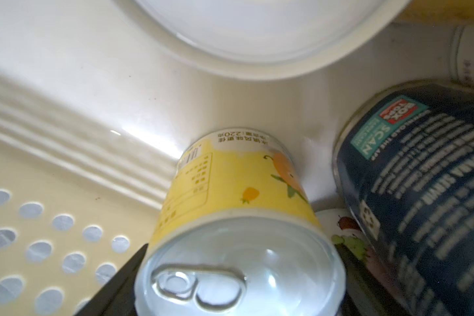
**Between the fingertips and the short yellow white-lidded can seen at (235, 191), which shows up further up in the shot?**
the short yellow white-lidded can seen at (235, 191)

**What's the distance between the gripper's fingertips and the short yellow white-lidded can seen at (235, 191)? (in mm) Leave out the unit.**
37

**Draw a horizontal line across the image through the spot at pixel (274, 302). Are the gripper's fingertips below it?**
no

